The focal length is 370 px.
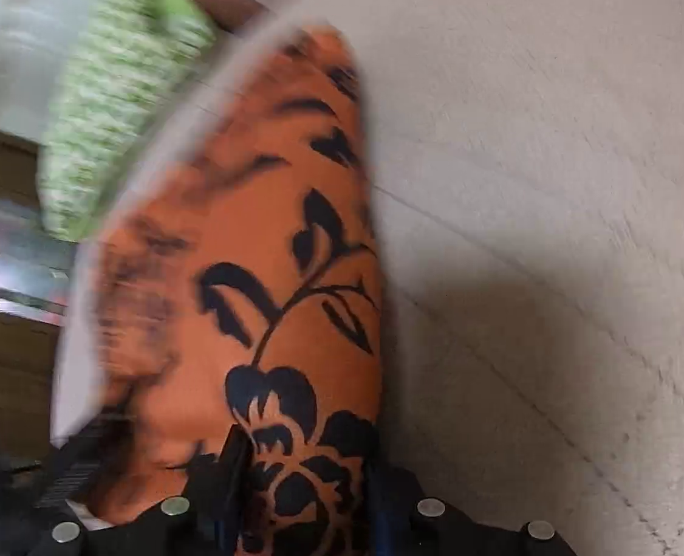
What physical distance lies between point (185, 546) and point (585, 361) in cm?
10.9

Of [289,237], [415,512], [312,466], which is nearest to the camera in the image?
[415,512]

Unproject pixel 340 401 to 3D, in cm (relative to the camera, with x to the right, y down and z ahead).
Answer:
(0.0, 3.4, 9.9)

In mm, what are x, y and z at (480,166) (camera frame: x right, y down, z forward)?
(52, -42, 129)

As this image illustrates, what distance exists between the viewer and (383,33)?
20.1 cm

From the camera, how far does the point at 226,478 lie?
79 mm

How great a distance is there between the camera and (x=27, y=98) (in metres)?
0.789

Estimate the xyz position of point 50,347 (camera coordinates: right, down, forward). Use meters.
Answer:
(-0.845, 0.174, 0.834)

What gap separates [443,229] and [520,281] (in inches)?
1.40

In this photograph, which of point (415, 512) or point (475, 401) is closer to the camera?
point (415, 512)

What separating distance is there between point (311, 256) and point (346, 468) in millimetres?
65

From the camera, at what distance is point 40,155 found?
86.8cm

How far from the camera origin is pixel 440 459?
103 mm

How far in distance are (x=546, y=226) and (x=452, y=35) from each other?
12.2 cm

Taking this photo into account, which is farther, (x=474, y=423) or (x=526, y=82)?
(x=526, y=82)

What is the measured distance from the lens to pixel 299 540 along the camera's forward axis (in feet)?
0.263

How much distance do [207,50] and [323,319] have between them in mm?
496

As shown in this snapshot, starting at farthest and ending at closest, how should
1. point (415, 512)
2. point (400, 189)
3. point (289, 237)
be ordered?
1. point (400, 189)
2. point (289, 237)
3. point (415, 512)

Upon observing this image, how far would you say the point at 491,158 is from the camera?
12.6 centimetres

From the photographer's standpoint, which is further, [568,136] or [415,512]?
[568,136]

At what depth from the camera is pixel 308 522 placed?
8.2cm

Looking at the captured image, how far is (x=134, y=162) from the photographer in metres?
0.559

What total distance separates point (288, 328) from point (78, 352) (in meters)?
0.566
